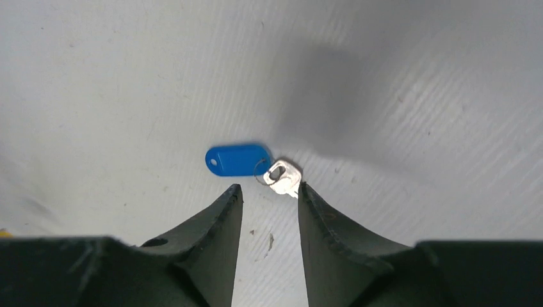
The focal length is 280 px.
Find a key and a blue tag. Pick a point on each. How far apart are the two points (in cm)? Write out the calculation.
Key: at (283, 185), depth ≈ 18.4 cm
Blue tag: at (236, 160), depth ≈ 18.5 cm
Difference across the image ≈ 3.6 cm
Depth difference = 18.5 − 18.4 = 0.1 cm
Distance = √(difference across the image² + depth difference²) = √(3.6² + 0.1²) = 3.6 cm
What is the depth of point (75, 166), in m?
0.243
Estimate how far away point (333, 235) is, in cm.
7.9
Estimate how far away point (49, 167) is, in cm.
25.5
